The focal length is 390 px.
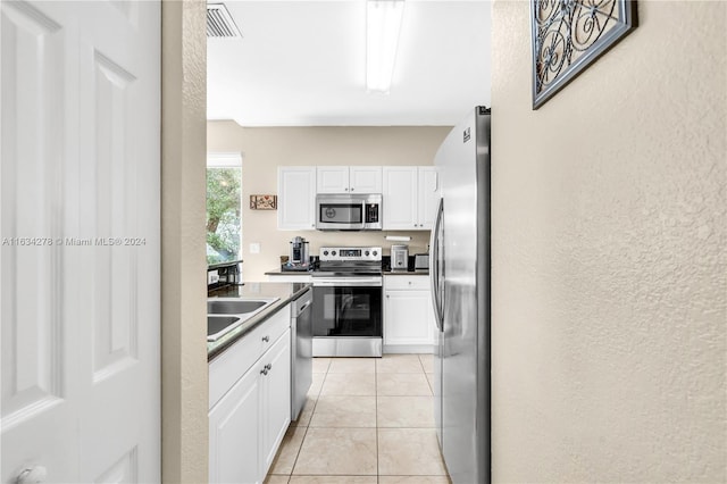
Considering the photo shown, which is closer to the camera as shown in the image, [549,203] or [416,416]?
[549,203]

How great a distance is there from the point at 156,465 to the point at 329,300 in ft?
10.3

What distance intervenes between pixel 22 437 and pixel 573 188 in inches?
43.0

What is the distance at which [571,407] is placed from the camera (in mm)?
864

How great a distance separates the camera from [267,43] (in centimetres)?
290

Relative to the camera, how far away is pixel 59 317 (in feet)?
2.14

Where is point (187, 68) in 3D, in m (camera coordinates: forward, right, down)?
(0.98, -0.44, -0.44)

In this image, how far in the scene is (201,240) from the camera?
1.07 meters

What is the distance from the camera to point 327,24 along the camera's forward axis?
2.65 m

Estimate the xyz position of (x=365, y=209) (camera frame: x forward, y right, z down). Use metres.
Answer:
(4.50, 0.02, -0.37)

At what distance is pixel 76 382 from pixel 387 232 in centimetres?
425

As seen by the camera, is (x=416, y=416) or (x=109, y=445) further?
(x=416, y=416)

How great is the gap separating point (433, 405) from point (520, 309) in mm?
1998

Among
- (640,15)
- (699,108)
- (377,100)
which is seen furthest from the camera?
(377,100)

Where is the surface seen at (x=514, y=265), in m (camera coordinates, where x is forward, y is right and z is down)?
(1.22, 0.47, 0.07)

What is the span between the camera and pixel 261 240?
491 centimetres

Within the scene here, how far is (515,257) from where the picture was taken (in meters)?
1.21

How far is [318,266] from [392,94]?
6.87 ft

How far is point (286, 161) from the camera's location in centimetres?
486

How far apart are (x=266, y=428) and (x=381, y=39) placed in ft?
8.15

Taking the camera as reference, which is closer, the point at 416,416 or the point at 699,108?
the point at 699,108

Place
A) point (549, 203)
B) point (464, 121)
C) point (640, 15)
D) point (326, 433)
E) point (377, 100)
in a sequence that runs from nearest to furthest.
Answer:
point (640, 15) → point (549, 203) → point (464, 121) → point (326, 433) → point (377, 100)

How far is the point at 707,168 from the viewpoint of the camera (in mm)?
513
